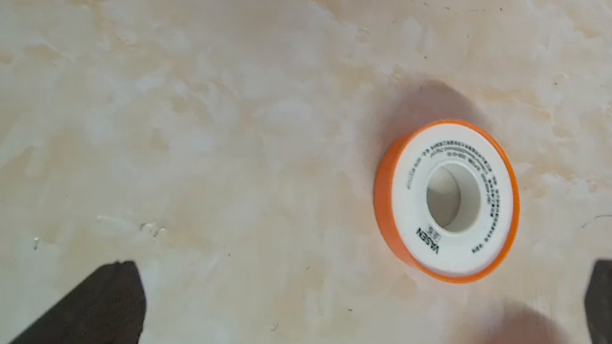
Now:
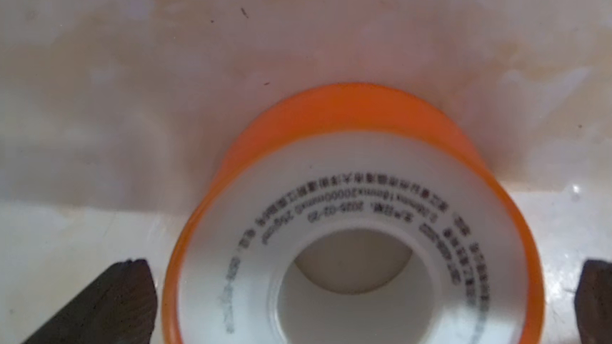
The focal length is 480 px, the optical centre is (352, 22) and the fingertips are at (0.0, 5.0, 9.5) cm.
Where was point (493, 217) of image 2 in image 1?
[506, 183]
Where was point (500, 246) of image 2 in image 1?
[506, 197]
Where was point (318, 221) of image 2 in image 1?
[452, 155]
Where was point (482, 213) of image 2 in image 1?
[502, 179]
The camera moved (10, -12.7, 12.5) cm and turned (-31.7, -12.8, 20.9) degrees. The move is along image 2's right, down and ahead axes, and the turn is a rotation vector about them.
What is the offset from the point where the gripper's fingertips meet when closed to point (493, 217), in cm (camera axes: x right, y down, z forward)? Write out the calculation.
In image 1: (506, 183)
Lens distortion: small
Without the rotation = (506, 183) rotated by (31.7, 12.8, -20.9) degrees = (640, -179)
Disparity in y = -179 - 217 = -396 px
Pixels from centre = -179 - 22 = -201 px
Depth = (focal length · move down - pixels from centre · move ahead) / disparity = (480 · (-12.7) - (-201) · 12.5) / (-396) = (-6096 - (-2512.5)) / (-396) = -3583.5 / (-396) = 9.0 cm
Right of the camera ≈ 2.7 cm
Down from the camera ≈ 3.5 cm
From the fingertips = (right, down, depth) - fingertips = (2.7, 3.5, 9.0) - (0.0, 5.0, 9.5) = (2.7, -1.5, -0.5) cm
Would the fingertips close on that exact spot? maybe
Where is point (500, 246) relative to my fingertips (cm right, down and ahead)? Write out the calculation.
In image 1: (506, 197)
Lens distortion: small
Without the rotation = (506, 197) rotated by (31.7, 12.8, -20.9) degrees = (642, -164)
Disparity in y = -164 - 246 = -410 px
Pixels from centre = -164 - 22 = -186 px
Depth = (focal length · move down - pixels from centre · move ahead) / disparity = (480 · (-12.7) - (-186) · 12.5) / (-410) = (-6096 - (-2325)) / (-410) = -3771 / (-410) = 9.2 cm
Right of the camera ≈ 2.9 cm
Down from the camera ≈ 4.0 cm
From the fingertips = (right, down, depth) - fingertips = (2.9, 4.0, 9.2) - (0.0, 5.0, 9.5) = (2.9, -1.0, -0.3) cm
Would the fingertips close on that exact spot? maybe
